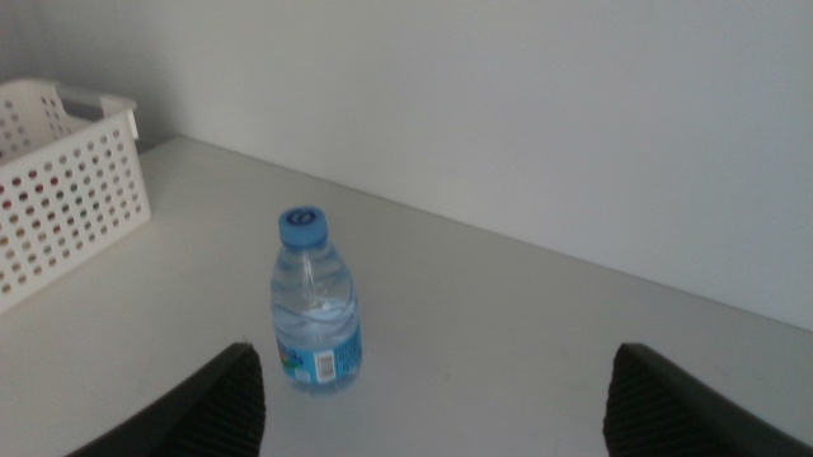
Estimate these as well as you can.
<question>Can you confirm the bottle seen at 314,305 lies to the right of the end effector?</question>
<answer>Nope</answer>
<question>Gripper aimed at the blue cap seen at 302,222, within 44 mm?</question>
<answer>Nope</answer>
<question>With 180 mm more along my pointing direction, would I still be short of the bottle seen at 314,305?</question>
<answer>Yep</answer>
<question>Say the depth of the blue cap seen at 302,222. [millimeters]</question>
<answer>377 mm</answer>
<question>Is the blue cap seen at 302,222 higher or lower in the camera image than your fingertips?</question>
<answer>Higher</answer>
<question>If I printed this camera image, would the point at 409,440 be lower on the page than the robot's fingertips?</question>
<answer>Yep</answer>
